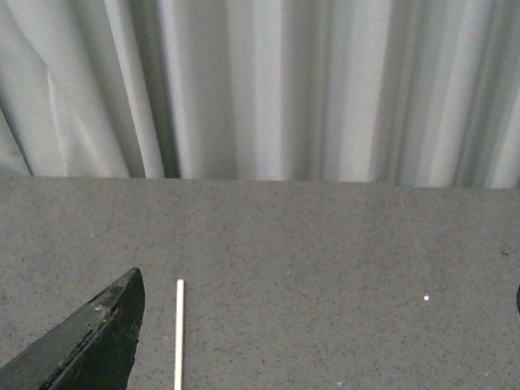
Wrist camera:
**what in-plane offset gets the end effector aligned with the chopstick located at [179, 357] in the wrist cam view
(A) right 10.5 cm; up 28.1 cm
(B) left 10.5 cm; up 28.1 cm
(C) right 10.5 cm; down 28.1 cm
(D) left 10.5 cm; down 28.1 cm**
D

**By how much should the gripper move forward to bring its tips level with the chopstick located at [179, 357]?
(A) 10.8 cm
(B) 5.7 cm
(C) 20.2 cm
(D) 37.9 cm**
C

